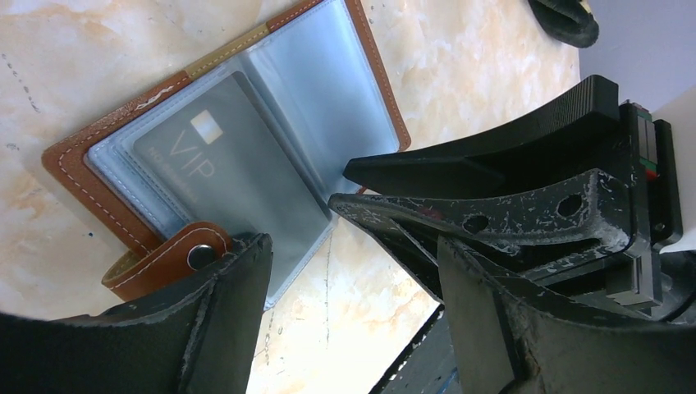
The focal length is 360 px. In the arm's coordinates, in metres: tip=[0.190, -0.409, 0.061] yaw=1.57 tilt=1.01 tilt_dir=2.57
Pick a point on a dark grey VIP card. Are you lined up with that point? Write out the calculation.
Dark grey VIP card: at (211, 152)
Spot straight below the gripper: (301, 230)
Gap right in the image ≈ -0.046 m
Gap up in the image ≈ 0.038 m
Image right, in the arm's axes = (cos(yaw), sin(yaw)) = (cos(1.57), sin(1.57)) = (0.001, 1.000)
Image up, in the arm's axes = (-sin(yaw), cos(yaw)) = (-1.000, 0.001)
Move = gap right × image right + gap up × image up = -0.046 × (0.001, 1.000) + 0.038 × (-1.000, 0.001) = (-0.038, -0.046) m
New position = tip + move = (0.190, -0.409) + (-0.038, -0.046) = (0.152, -0.455) m
Distance to move = √((-0.038)² + (-0.046)²) = 0.060 m
Lined up (within 0.02 m)? 0.060 ≥ 0.02, so no
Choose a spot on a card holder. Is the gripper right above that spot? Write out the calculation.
Card holder: at (303, 66)
Spot straight below the gripper: (301, 230)
Gap right in the image ≈ 0.000 m
Gap up in the image ≈ 0.081 m
Image right, in the arm's axes = (cos(yaw), sin(yaw)) = (cos(1.57), sin(1.57)) = (0.001, 1.000)
Image up, in the arm's axes = (-sin(yaw), cos(yaw)) = (-1.000, 0.001)
Move = gap right × image right + gap up × image up = 0.000 × (0.001, 1.000) + 0.081 × (-1.000, 0.001) = (-0.081, 0.000) m
New position = tip + move = (0.190, -0.409) + (-0.081, 0.000) = (0.109, -0.409) m
Distance to move = √((-0.081)² + 0.000²) = 0.081 m
Lined up (within 0.02 m)? 0.081 ≥ 0.02, so no
